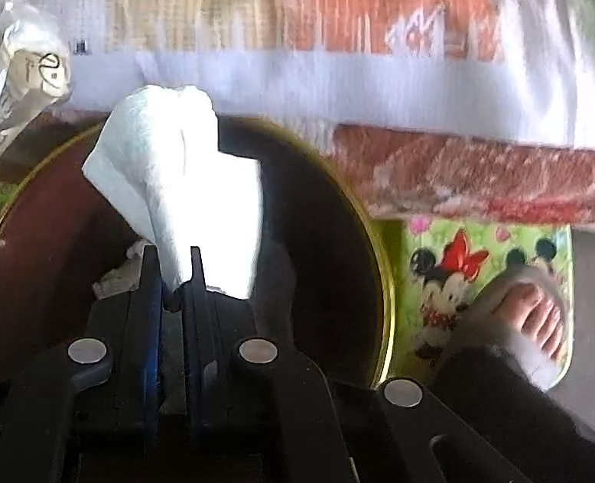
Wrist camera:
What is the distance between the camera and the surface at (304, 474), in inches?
2.4 inches

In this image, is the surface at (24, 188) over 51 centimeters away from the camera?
no

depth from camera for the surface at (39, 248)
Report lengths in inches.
11.6 inches

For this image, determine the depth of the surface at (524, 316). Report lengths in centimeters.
41.1 centimeters

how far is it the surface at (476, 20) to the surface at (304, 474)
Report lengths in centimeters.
23.7 centimeters

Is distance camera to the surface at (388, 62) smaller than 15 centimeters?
no

